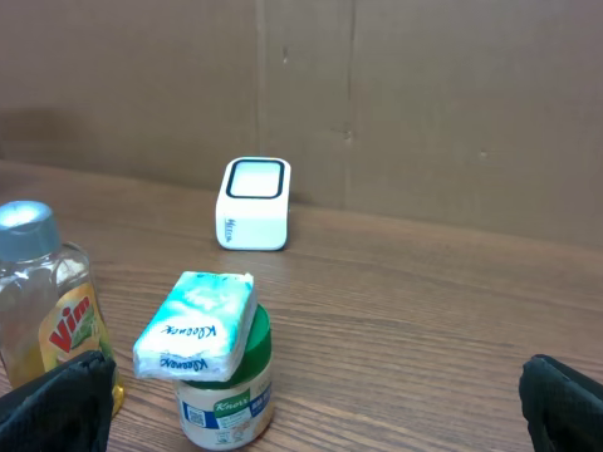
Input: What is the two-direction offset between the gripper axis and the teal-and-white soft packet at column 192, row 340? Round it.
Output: 7 cm to the left, then 7 cm down
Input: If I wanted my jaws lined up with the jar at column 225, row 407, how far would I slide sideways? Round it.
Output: 6 cm to the left
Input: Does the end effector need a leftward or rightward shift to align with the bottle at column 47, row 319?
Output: left
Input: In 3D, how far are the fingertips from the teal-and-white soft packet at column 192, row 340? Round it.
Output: 14 cm
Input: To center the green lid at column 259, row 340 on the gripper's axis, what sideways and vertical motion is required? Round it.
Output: 4 cm to the left, then 10 cm down
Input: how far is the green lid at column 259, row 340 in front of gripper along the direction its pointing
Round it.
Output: 13 cm
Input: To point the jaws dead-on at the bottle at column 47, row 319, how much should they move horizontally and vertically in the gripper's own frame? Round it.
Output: 16 cm to the left, then 8 cm down
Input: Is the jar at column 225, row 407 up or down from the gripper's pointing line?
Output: down
